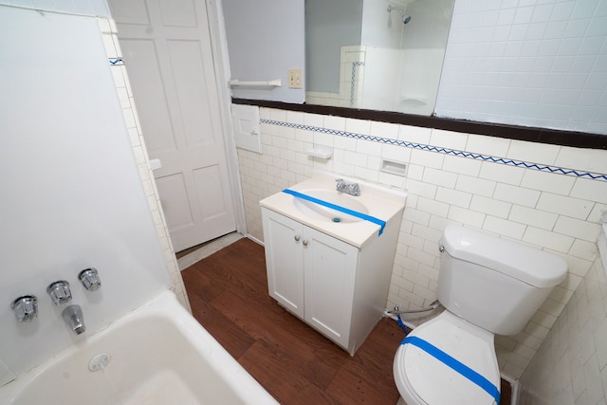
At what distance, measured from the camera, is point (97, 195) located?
1039 mm

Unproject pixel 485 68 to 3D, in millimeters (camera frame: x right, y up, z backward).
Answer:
(721, 531, -1047)

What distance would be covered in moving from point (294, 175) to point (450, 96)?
1.08 metres

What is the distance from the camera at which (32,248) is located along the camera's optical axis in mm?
940

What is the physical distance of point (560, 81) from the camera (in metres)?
0.94

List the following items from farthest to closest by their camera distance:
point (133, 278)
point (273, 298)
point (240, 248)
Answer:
point (240, 248)
point (273, 298)
point (133, 278)

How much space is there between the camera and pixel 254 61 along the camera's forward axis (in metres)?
1.81

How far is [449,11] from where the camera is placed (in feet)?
3.72

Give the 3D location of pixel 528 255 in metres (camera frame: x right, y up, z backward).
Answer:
(0.89, -0.21, -1.04)

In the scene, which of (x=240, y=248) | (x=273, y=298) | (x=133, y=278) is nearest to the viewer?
(x=133, y=278)

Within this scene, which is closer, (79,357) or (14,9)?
(14,9)

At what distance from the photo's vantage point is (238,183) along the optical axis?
238 centimetres

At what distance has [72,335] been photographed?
1.10 meters

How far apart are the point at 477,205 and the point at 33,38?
1741 mm

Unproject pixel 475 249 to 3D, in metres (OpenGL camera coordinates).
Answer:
(0.72, -0.20, -1.10)

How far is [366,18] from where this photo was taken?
5.66 ft

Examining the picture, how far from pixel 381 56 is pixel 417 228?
53.4 inches

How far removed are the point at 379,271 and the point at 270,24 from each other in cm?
162

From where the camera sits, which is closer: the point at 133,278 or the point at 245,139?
the point at 133,278

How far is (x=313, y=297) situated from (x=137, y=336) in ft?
2.87

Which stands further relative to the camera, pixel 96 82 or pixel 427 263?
pixel 427 263

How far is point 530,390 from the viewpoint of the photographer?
1.15 m

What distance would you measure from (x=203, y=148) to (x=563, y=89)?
212cm
